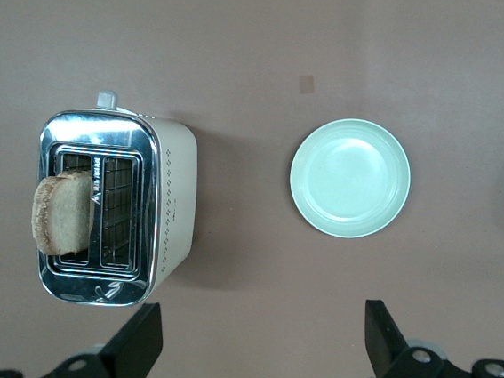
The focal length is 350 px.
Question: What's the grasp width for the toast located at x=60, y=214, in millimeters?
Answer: That'd be about 70mm.

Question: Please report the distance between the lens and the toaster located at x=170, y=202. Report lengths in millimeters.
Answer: 464mm from the camera.

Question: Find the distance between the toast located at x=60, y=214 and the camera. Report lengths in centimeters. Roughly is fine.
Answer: Somewhere near 40cm.

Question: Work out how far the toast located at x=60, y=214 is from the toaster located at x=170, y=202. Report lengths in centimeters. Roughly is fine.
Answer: Approximately 13cm.

